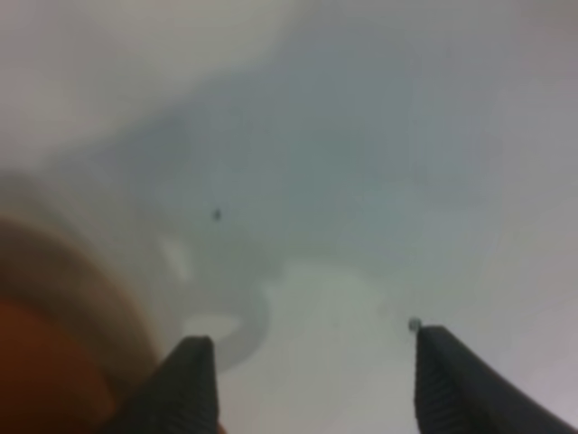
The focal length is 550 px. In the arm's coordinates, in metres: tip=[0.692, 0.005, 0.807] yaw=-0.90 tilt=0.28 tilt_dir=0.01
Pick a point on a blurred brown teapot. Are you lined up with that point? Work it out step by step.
Blurred brown teapot: pixel (40, 362)
Where the gripper would land: (267, 291)
Gap right in the picture ≈ -0.064 m
Gap up in the picture ≈ -0.016 m
Picture right, in the arm's axes = (cos(yaw), sin(yaw)) = (cos(-0.90), sin(-0.90)) = (0.622, -0.783)
Picture up, in the arm's axes = (-sin(yaw), cos(yaw)) = (0.783, 0.622)
Move = gap right × picture right + gap up × picture up = -0.064 × (0.622, -0.783) + (-0.016) × (0.783, 0.622) = (-0.052, 0.040) m
New position = tip + move = (0.692, 0.005) + (-0.052, 0.040) = (0.640, 0.045) m
Length of the move = √((-0.052)² + 0.040²) = 0.066 m
Lined up (within 0.02 m)? 0.066 ≥ 0.02, so no
